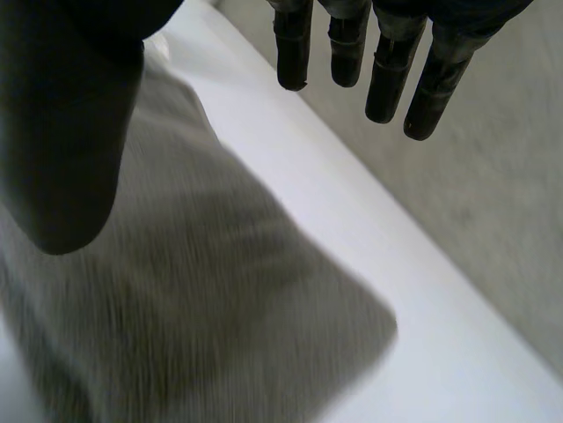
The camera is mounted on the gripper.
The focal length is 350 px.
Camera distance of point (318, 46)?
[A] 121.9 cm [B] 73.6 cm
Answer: B
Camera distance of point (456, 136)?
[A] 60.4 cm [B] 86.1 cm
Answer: A
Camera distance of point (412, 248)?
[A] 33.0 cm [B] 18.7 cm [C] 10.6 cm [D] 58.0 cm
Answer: D
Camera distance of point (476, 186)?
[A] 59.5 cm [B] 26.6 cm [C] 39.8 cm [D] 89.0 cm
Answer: A
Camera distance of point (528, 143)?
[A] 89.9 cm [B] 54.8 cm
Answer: B
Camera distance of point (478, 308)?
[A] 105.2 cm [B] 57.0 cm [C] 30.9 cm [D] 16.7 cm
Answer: B
